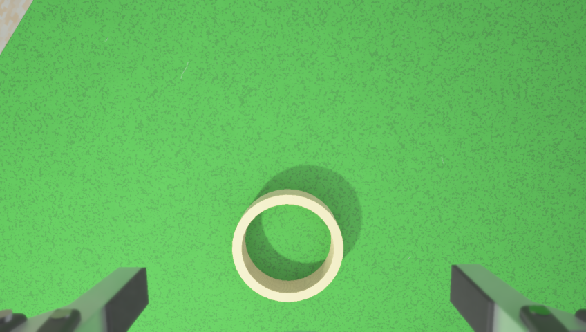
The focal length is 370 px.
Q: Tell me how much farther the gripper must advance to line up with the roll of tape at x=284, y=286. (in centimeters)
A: 18.3cm more.
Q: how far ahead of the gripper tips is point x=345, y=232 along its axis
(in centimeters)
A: 19.6cm in the pointing direction.
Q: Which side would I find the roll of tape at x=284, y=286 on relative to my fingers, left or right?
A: Looks like left.
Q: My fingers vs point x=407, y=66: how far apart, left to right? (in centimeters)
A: Maybe 9.1cm right.
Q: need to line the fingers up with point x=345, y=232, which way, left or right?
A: I'm going with right.
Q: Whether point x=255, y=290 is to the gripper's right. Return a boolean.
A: False
